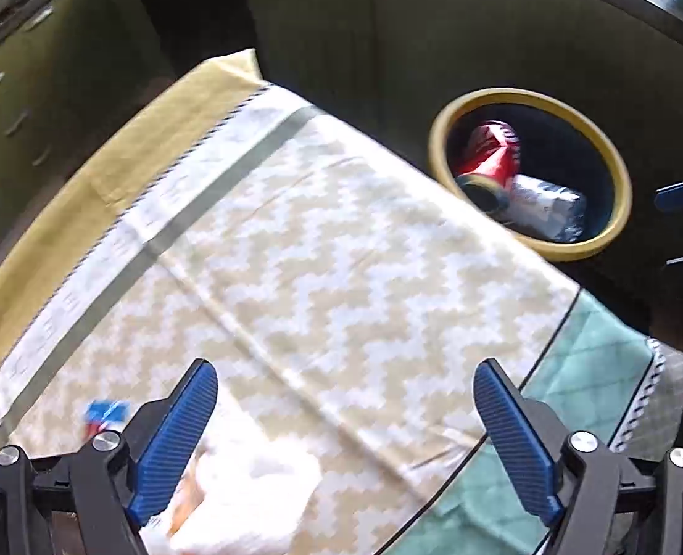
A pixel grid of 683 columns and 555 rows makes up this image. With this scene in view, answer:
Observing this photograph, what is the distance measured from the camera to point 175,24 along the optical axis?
102.0 cm

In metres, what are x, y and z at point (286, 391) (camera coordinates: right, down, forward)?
(-0.035, 0.072, 0.232)

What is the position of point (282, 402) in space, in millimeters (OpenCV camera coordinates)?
(-37, 79, 229)

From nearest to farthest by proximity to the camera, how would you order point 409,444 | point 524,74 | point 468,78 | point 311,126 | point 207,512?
point 207,512 < point 409,444 < point 311,126 < point 524,74 < point 468,78

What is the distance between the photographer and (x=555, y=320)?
9.01 inches

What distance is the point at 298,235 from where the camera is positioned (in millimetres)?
277

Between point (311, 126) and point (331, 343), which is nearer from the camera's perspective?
point (331, 343)

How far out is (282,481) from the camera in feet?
0.582

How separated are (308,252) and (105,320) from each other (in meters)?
0.177

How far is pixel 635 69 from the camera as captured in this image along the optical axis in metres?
0.402

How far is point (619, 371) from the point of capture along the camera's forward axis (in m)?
0.207

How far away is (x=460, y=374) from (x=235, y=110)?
30.5cm

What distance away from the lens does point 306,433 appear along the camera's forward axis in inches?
8.64

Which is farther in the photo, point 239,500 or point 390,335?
point 390,335

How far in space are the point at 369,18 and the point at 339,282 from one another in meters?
0.674

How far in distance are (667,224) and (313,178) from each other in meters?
0.780

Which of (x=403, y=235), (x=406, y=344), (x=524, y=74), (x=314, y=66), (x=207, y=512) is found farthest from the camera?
(x=314, y=66)

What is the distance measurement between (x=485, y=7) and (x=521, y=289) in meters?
0.546

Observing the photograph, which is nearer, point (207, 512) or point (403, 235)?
point (207, 512)

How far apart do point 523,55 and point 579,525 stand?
0.711 m

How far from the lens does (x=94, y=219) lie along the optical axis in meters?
0.305

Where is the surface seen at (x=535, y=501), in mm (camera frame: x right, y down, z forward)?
(42, 49, 65)

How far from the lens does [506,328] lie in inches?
9.13
